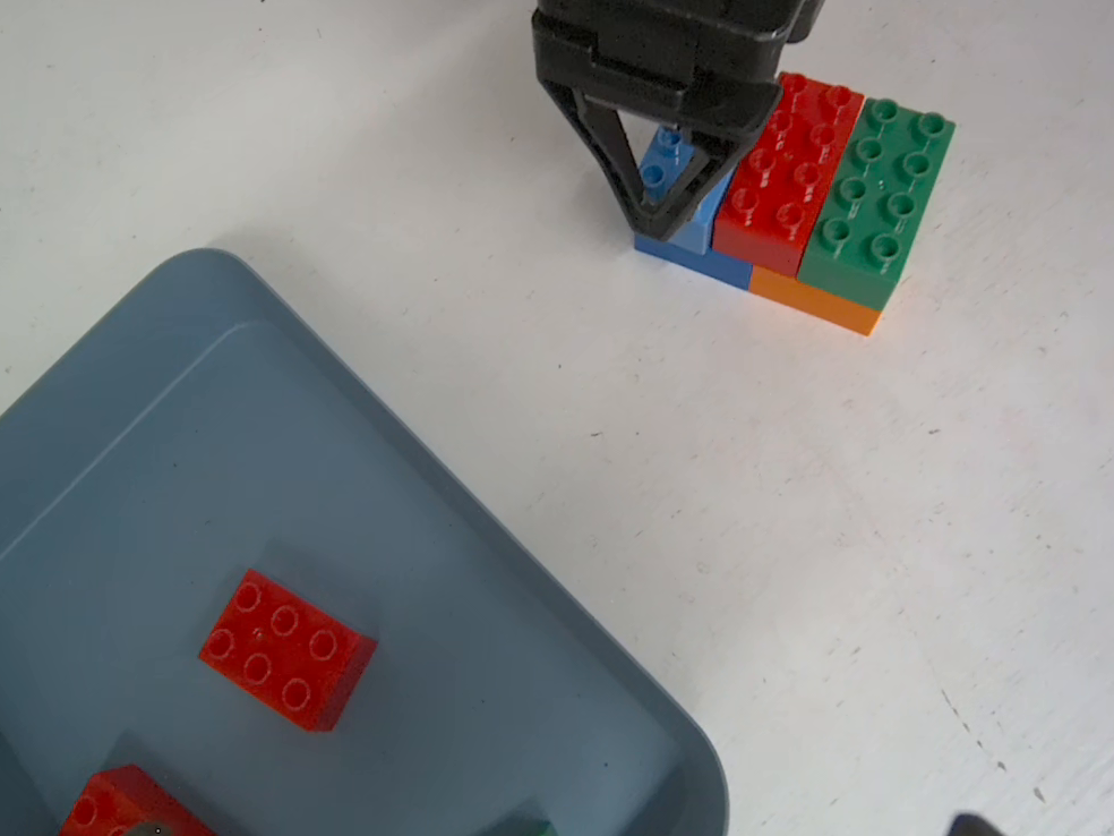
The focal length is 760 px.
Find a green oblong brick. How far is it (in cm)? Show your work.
Location: (870, 220)
Opposite edges: (840, 296), (913, 111)
Apparent size = √((913 − 840)² + (296 − 111)²) = 199 px
Real size ≈ 6.5 cm
Distance from the camera = focal length × real size ÷ apparent size = 760 × 6.5 ÷ 199 = 24.8 cm
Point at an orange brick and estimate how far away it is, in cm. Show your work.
Location: (771, 286)
Opposite edges: (752, 278), (875, 324)
Apparent size = √((875 − 752)² + (324 − 278)²) = 131 px
Real size ≈ 4.6 cm
Distance from the camera = focal length × real size ÷ apparent size = 760 × 4.6 ÷ 131 = 26.7 cm
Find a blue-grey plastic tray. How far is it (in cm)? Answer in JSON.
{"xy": [198, 451], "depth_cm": 30.7}
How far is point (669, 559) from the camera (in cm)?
27.0
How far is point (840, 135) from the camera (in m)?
0.265
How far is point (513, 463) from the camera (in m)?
0.289
